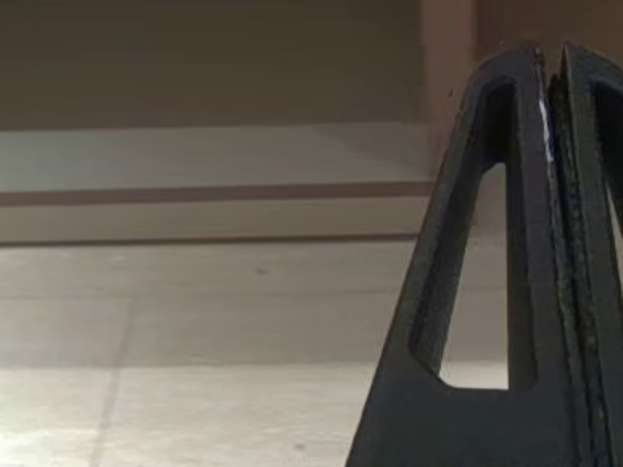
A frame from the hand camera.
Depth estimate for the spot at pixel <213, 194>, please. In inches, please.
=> 35.8 in
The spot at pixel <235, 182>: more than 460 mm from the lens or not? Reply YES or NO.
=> YES
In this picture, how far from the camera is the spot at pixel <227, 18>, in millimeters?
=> 1038 mm
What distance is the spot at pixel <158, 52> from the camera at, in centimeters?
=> 102.0 cm
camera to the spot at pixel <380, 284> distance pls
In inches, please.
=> 35.7 in
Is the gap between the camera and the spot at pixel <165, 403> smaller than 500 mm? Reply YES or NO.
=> NO
